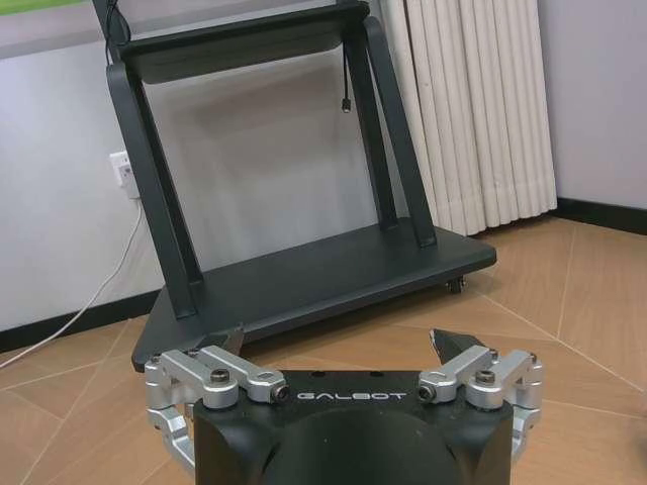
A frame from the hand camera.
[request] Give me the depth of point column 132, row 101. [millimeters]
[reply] Approx. 735mm.
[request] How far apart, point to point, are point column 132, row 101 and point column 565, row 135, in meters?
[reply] Approx. 1.028m.
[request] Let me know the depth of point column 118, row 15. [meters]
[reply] Approx. 0.804m.
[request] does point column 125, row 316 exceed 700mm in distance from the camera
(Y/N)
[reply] Y.
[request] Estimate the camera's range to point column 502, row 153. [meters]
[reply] Approx. 1.010m.
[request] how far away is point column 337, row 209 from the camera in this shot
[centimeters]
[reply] Approx. 112.0cm.
